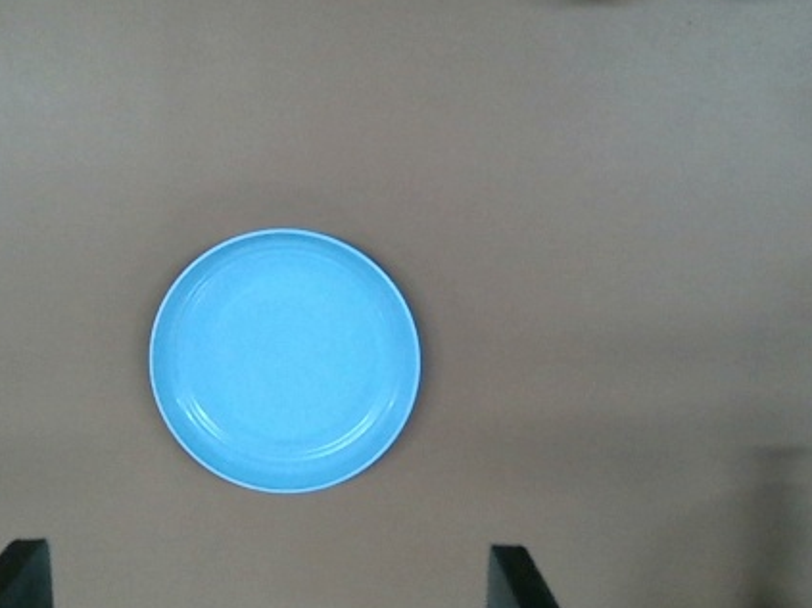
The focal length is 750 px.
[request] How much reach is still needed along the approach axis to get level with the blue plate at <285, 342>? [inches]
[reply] 15.8
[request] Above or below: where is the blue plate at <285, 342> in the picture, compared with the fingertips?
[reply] above
